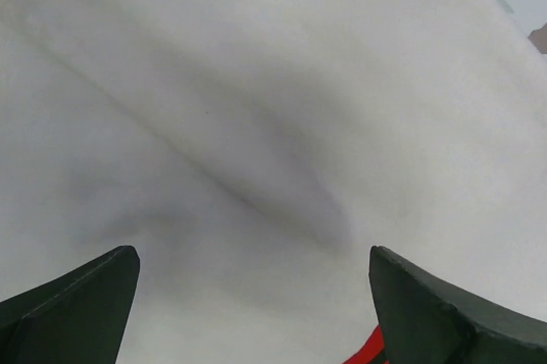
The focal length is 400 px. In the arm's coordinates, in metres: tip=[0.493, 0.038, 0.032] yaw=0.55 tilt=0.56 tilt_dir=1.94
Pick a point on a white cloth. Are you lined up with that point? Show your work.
White cloth: at (257, 111)
Going straight down, the gripper lands at: (248, 234)
Offset right in the picture ≈ 0.004 m
Offset up in the picture ≈ 0.050 m
Picture right, in the arm's axes = (cos(yaw), sin(yaw)) = (cos(0.55), sin(0.55)) = (0.853, 0.523)
Picture up, in the arm's axes = (-sin(yaw), cos(yaw)) = (-0.523, 0.853)
Move = offset right * picture right + offset up * picture up = 0.004 * (0.853, 0.523) + 0.050 * (-0.523, 0.853) = (-0.023, 0.045) m
New position = tip + move = (0.493, 0.038) + (-0.023, 0.045) = (0.470, 0.083) m
Length of the move = sqrt((-0.023)^2 + 0.045^2) = 0.051 m
Lined up (within 0.02 m)? 0.051 >= 0.02, so no
